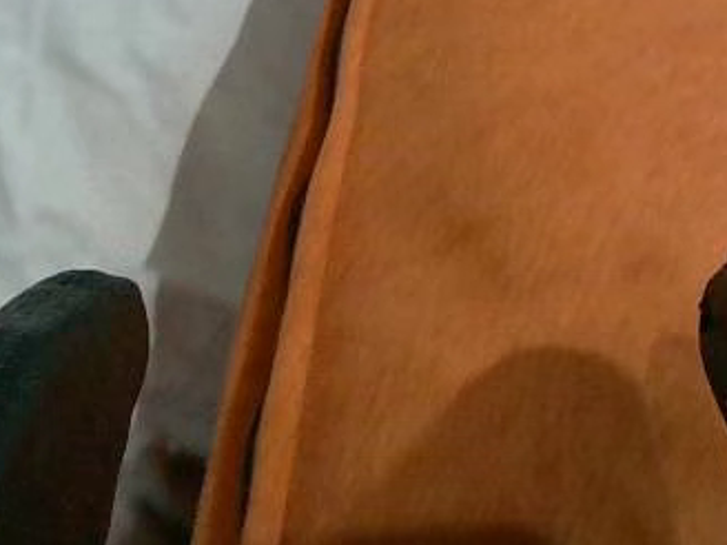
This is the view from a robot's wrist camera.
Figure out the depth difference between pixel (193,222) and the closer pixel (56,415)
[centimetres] 12.6 centimetres
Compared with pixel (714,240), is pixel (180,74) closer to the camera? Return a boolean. false
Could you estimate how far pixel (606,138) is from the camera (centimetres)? 15.1 centimetres
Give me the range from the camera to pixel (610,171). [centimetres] 14.6 centimetres
